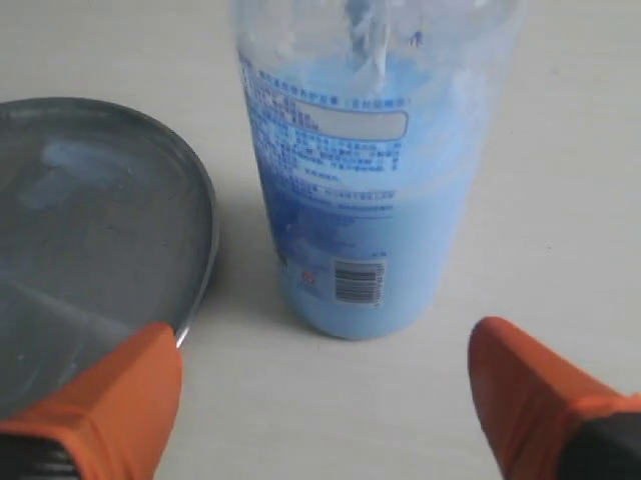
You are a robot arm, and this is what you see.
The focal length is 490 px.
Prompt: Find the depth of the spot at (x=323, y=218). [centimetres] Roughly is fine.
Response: Approximately 17 cm.

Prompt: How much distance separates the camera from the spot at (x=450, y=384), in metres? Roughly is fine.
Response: 0.09 m, roughly.

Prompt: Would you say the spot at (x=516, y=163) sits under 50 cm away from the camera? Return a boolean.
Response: true

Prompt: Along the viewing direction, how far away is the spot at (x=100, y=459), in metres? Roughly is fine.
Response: Around 0.07 m.

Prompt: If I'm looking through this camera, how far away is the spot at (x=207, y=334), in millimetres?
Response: 256 mm.

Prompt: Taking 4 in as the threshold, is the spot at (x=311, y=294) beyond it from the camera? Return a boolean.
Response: true

